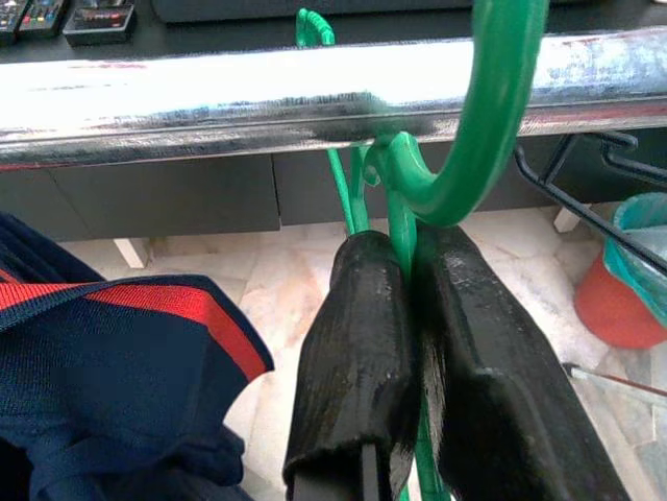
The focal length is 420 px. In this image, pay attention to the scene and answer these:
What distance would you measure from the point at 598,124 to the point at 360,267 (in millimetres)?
80

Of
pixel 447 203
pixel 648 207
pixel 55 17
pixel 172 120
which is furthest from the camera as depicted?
pixel 648 207

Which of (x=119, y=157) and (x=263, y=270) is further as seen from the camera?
(x=263, y=270)

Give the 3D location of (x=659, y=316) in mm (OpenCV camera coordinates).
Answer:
(597, 127, 763)

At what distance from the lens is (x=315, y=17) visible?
15.7 centimetres

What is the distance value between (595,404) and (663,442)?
0.130m

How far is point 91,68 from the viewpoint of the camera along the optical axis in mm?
97

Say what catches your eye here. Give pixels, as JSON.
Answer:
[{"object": "green plastic hanger", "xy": [459, 137]}]

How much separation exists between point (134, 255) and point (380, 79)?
113.3cm

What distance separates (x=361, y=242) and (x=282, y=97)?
3.7 centimetres

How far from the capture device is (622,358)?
0.950m

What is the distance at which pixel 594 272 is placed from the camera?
0.882 metres

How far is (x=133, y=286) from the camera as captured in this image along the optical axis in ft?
0.542

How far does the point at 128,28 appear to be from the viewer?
654 millimetres

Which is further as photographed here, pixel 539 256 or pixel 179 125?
pixel 539 256

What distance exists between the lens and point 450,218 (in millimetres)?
66

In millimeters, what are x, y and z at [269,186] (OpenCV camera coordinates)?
(-115, -110, 764)

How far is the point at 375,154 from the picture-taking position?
0.318 feet
